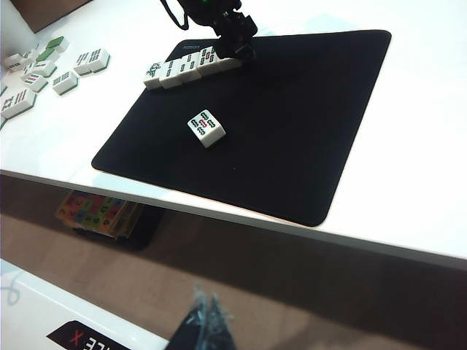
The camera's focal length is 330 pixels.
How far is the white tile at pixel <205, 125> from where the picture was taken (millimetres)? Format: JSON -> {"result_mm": 416}
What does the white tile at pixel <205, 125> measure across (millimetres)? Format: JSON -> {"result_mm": 32}
